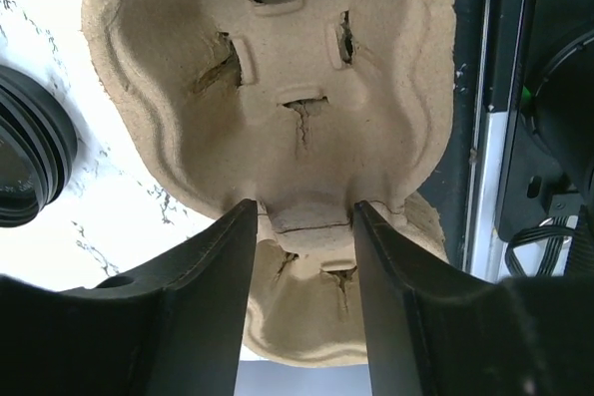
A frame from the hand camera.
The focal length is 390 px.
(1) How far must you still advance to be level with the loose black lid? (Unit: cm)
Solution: 4 centimetres
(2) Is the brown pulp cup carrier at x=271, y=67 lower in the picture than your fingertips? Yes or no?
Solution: no
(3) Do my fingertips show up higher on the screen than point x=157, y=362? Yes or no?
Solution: yes
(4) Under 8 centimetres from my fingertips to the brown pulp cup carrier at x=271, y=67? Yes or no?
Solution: yes
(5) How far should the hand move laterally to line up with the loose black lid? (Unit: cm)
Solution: left by 13 centimetres
